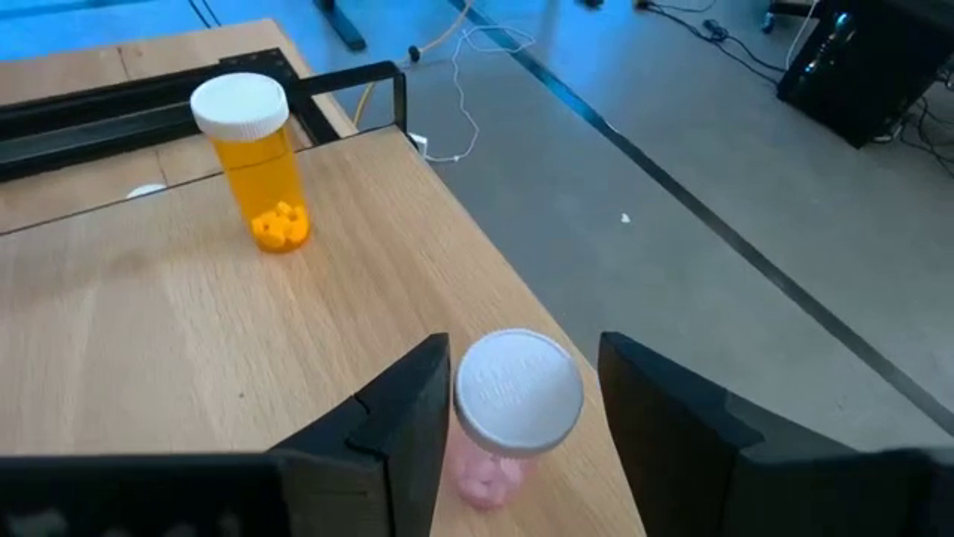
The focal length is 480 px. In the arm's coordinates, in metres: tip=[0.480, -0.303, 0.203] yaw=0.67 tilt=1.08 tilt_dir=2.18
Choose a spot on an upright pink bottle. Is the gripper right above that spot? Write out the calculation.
Upright pink bottle: pixel (512, 418)
Where the gripper would land: (533, 350)
Error right in the image ≈ -0.007 m
Error up in the image ≈ -0.019 m
Image right, in the arm's axes = (cos(yaw), sin(yaw)) = (cos(0.67), sin(0.67)) = (0.784, 0.621)
Image up, in the arm's axes = (-sin(yaw), cos(yaw)) = (-0.621, 0.784)
Move = error right × image right + error up × image up = -0.007 × (0.784, 0.621) + (-0.019) × (-0.621, 0.784) = (0.006, -0.019) m
Target = tip + move = (0.480, -0.303) + (0.006, -0.019) = (0.486, -0.322) m
Length of the move = √(0.006² + (-0.019)²) = 0.01992 m
Lined up (within 0.02 m)? 0.01992 < 0.02, so yes
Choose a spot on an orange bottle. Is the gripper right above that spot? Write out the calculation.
Orange bottle: pixel (257, 161)
Where the gripper would land: (533, 350)
Error right in the image ≈ -0.083 m
Error up in the image ≈ 0.067 m
Image right, in the arm's axes = (cos(yaw), sin(yaw)) = (cos(0.67), sin(0.67)) = (0.784, 0.621)
Image up, in the arm's axes = (-sin(yaw), cos(yaw)) = (-0.621, 0.784)
Move = error right × image right + error up × image up = -0.083 × (0.784, 0.621) + 0.067 × (-0.621, 0.784) = (-0.107, 0.001) m
Target = tip + move = (0.480, -0.303) + (-0.107, 0.001) = (0.373, -0.302) m
Length of the move = √((-0.107)² + 0.001²) = 0.107 m
Lined up (within 0.02 m)? 0.107 ≥ 0.02, so no
